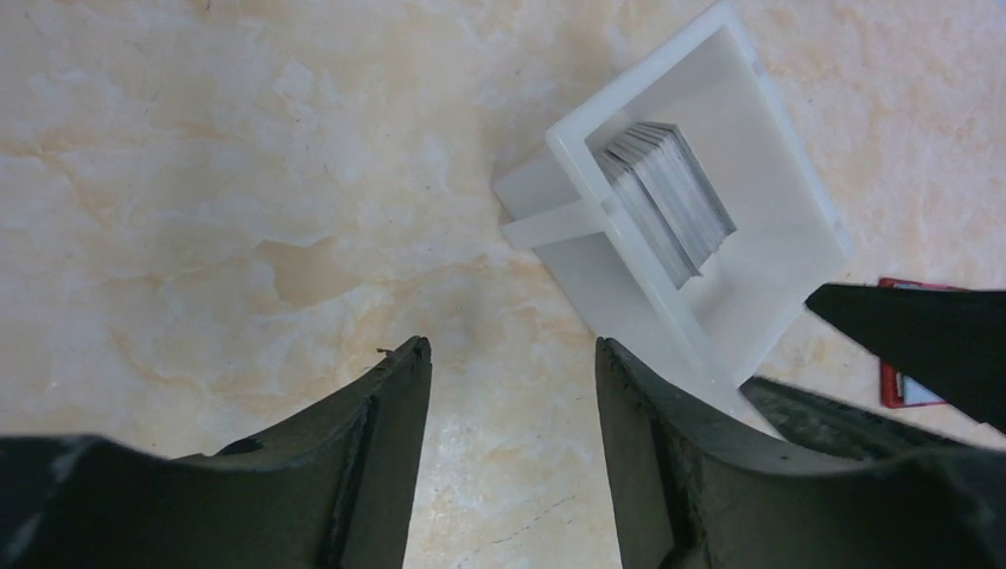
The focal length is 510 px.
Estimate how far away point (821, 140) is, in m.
0.383
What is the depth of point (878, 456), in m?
0.137
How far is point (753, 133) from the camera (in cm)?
24.4
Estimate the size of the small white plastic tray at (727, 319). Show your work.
Physical size ≈ 13.3 cm
Opposite edges: (586, 321), (794, 131)
Size in pixels = sqrt((794 - 586)^2 + (321 - 131)^2) = 282 px
